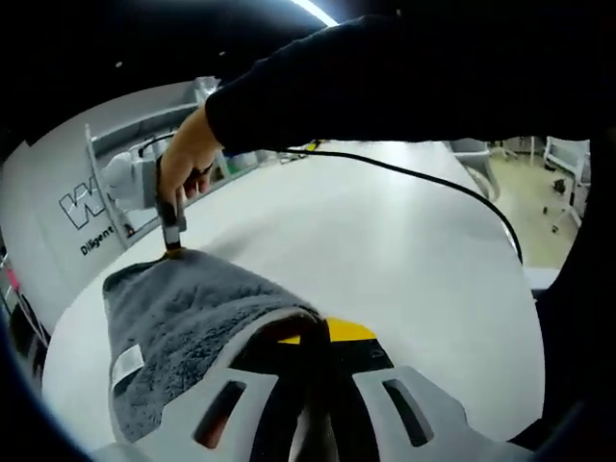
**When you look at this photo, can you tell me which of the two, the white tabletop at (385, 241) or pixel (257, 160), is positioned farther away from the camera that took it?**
Pixel (257, 160).

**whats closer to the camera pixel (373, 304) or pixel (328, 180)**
Pixel (373, 304).

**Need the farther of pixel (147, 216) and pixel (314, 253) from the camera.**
Pixel (147, 216).

